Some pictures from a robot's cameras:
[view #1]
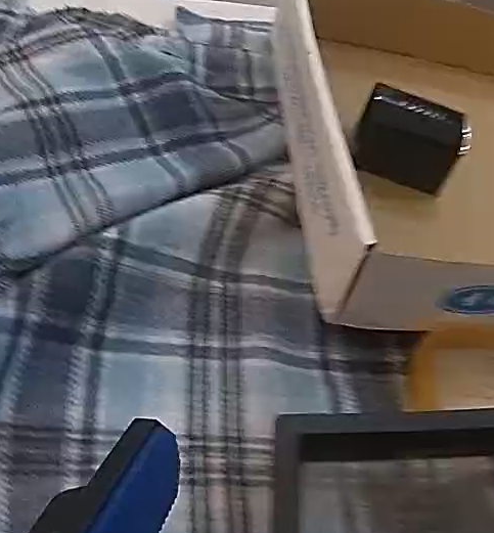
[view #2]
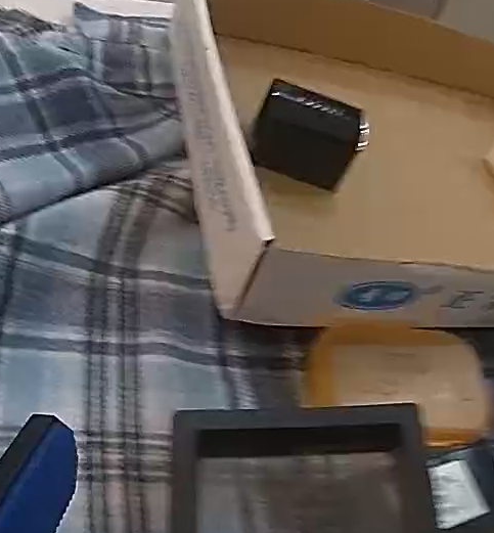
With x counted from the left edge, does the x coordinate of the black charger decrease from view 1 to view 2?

Yes

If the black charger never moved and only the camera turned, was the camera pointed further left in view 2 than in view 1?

No

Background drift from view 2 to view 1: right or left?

Right

